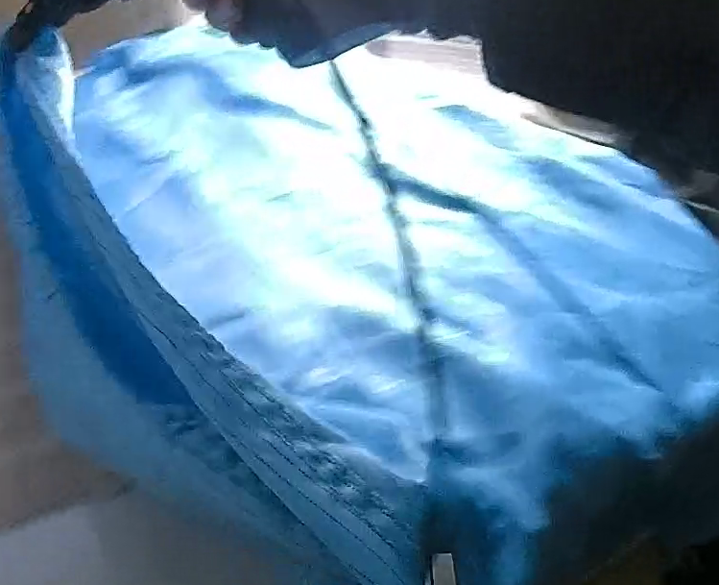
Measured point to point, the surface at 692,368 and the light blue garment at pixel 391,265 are 203 millimetres apart.
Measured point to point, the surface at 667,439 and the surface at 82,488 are 291 millimetres apart.
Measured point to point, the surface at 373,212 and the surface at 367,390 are 159 millimetres apart.
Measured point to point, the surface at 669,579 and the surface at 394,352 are 675 millimetres apart.
